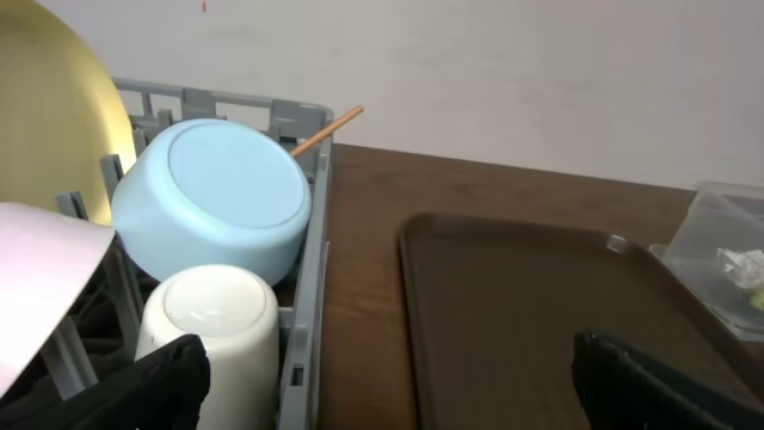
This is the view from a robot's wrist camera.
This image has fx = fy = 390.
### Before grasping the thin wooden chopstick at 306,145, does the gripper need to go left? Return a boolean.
True

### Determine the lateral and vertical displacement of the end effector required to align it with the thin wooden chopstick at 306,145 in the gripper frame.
Left: 72mm; down: 25mm

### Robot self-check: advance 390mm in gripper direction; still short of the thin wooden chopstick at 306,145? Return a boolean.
False

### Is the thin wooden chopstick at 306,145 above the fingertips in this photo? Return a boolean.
True

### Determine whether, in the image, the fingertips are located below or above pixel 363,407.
Above

